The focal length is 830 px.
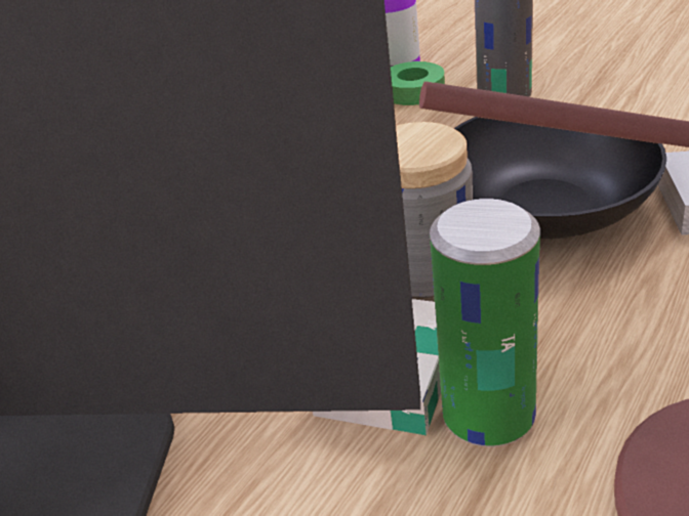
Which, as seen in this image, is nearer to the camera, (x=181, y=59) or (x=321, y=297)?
(x=181, y=59)

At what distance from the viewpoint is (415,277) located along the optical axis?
0.555 m

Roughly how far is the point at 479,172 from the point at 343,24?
0.421 m

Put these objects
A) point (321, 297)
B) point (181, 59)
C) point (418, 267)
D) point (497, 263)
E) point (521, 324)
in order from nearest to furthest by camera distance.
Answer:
point (181, 59)
point (321, 297)
point (497, 263)
point (521, 324)
point (418, 267)

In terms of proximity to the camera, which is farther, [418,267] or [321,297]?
[418,267]

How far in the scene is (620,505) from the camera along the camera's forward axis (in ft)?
1.326

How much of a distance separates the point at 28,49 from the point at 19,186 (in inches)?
2.27

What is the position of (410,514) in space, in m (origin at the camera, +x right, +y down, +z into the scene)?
(0.034, 0.133, 0.429)

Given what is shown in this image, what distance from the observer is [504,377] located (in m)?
0.423

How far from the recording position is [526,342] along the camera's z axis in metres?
0.417

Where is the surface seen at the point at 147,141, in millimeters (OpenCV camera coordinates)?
(-71, -42, 299)

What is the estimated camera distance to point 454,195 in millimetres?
524

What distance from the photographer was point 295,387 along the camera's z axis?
1.201ft

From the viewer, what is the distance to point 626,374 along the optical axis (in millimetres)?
490

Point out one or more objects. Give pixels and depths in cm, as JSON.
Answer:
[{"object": "can", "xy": [487, 318], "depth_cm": 40.0}, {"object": "bowl", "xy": [561, 173], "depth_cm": 67.3}]

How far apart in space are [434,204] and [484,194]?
0.150 metres

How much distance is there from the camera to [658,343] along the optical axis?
0.508m
